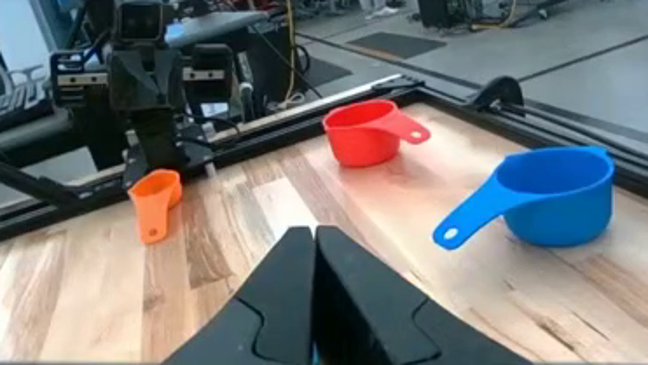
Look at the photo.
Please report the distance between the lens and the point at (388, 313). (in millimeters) 72 mm, roughly.
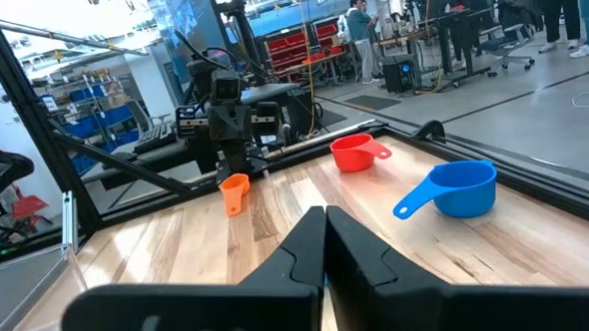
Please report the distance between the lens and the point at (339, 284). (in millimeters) 82 mm, roughly.
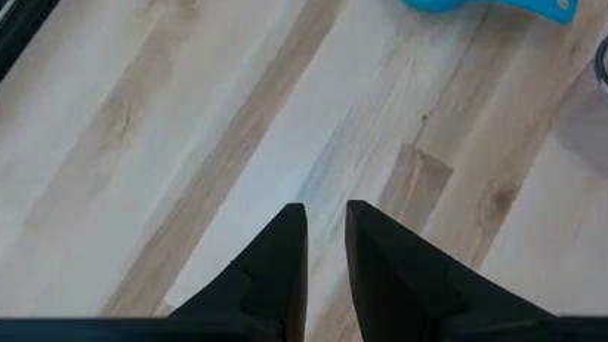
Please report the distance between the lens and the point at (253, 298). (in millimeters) 64 mm, roughly.
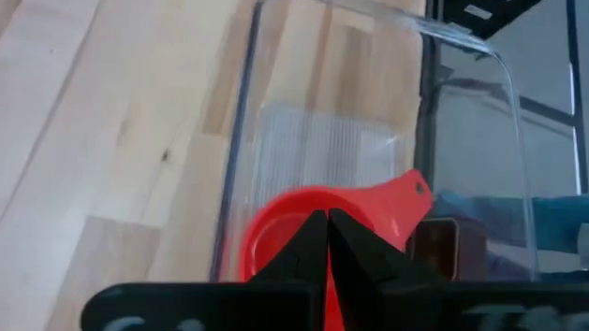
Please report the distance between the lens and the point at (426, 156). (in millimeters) 275 mm, roughly.
